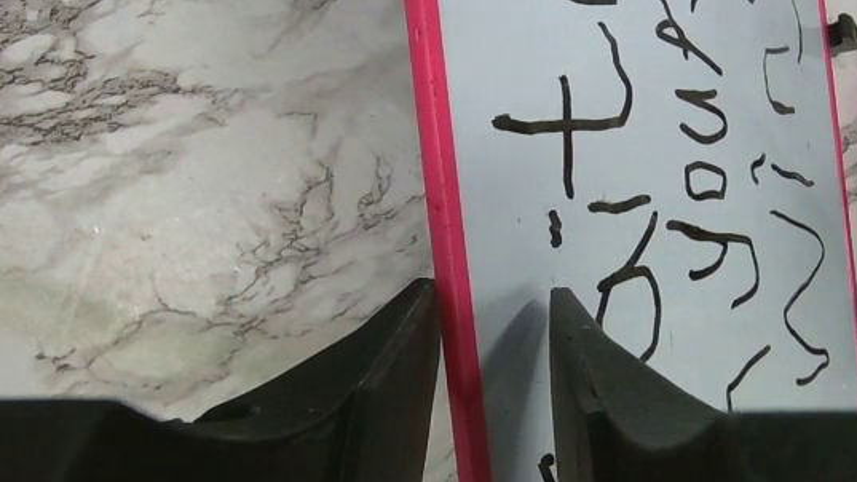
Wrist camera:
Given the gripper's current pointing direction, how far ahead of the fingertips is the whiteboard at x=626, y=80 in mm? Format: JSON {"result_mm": 76}
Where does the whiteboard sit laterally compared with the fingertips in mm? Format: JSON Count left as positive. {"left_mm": -41}
